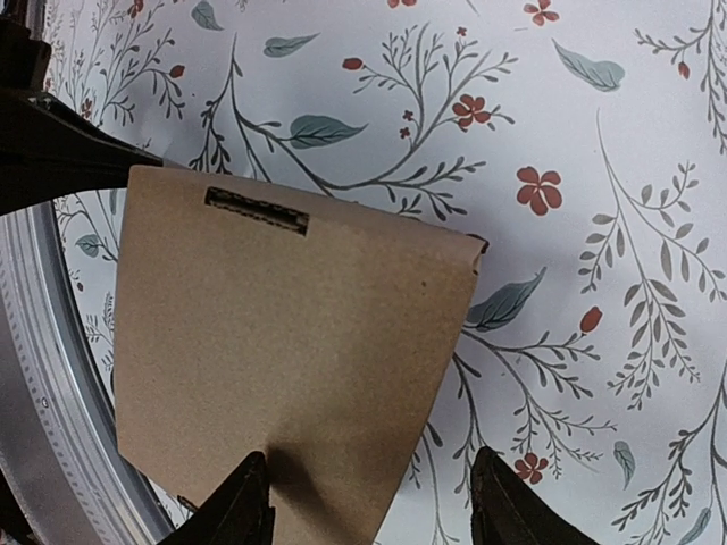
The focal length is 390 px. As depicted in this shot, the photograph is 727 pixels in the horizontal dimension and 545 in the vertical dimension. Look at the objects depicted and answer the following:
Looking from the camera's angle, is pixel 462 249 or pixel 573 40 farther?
pixel 573 40

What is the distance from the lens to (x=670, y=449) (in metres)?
0.11

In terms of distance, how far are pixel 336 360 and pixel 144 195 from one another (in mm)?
72

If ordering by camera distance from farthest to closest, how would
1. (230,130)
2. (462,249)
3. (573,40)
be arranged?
(230,130) > (573,40) > (462,249)

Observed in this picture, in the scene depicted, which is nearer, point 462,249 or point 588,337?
point 462,249

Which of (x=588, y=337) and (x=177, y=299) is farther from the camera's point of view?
(x=588, y=337)

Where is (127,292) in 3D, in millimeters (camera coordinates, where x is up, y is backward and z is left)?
(-7, -105, 74)

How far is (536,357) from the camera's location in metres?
0.12

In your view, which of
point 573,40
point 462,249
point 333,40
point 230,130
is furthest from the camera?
point 230,130

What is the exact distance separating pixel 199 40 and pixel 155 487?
28.0 centimetres

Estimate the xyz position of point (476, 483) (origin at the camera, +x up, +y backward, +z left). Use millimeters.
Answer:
(-55, -87, -29)

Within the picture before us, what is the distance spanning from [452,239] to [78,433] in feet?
1.10

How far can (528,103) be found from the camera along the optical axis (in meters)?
0.12

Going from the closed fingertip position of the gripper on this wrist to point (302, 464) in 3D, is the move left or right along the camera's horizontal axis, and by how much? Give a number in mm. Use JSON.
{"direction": "left", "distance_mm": 17}

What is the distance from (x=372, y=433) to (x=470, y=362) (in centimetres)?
6.3

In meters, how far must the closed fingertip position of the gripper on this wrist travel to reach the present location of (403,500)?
0.07

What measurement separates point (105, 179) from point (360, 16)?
0.394ft

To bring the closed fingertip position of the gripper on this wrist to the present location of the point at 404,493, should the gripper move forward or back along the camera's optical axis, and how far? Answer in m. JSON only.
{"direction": "forward", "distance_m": 0.054}

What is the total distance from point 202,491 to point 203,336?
0.06 metres

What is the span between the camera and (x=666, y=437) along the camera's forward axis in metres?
0.11

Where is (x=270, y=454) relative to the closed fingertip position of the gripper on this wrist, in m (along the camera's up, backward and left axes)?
(0.004, 0.000, 0.026)

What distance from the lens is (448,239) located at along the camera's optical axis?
82mm

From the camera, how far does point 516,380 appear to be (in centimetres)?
12.8

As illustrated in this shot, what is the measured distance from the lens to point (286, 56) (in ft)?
0.48

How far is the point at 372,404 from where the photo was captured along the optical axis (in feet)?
0.27

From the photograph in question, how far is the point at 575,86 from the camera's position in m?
0.11

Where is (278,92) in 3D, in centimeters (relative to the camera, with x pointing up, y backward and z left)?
(7.5, -14.8, 3.6)
